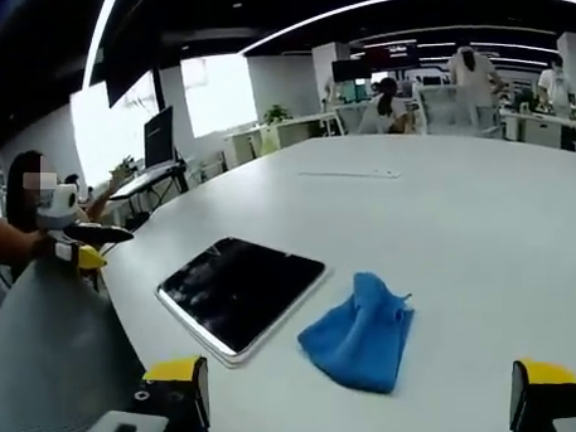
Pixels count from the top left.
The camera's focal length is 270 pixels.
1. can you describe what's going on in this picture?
it's an open office seen from just above a big white table, with a dark-screened tablet and a crumpled blue cloth lying on it. black and yellow gripper tips poke in at the bottom edge. a few people, desks and monitors are in the background under long strip lights.
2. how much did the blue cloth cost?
i can't tell its price from a photo.
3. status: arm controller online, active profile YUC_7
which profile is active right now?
the active profile is YUC_7.
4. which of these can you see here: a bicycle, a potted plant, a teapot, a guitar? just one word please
plant
5. Depth reading at the crumpled blue cloth at (x=359, y=333) in cm?
19.2 cm.
6. For my depth test, please say which of the surface at (x=303, y=48) and the surface at (x=532, y=106) is the farther object.
The surface at (x=303, y=48).
7. So how much further back is the surface at (x=313, y=262) than the surface at (x=371, y=414), then in cm?
18.4 cm.
8. How far is the crumpled blue cloth at (x=359, y=333) away from the surface at (x=371, y=414) in cm?
6.9 cm.
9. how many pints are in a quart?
there are 2 pints in a quart.
